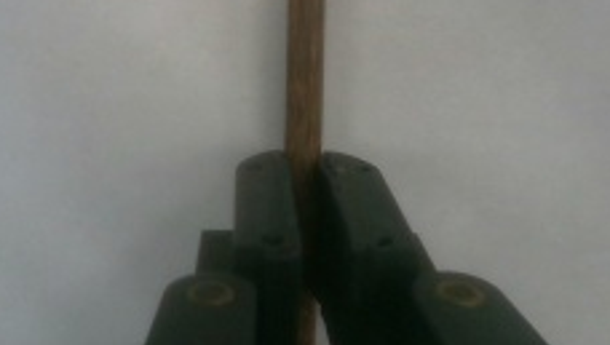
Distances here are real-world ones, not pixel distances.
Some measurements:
**Say how far pixel column 429, row 116 is from pixel column 378, row 4.**
About 23 mm

**Tell me which of pixel column 397, row 295 and pixel column 482, row 89 sits nearer to the lens.**
Pixel column 397, row 295

**Pixel column 429, row 116 — depth?**
About 113 mm

**For my depth test, please say which of pixel column 378, row 4 and pixel column 490, row 335 is the farther object.**
Pixel column 378, row 4

**How far from the camera would you say pixel column 137, row 12 is?**
About 103 mm

